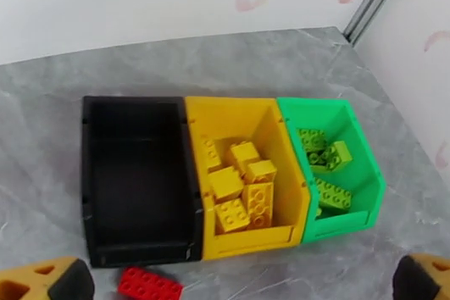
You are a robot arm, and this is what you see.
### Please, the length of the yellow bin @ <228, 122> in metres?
0.183m.

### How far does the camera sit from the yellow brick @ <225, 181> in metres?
0.413m.

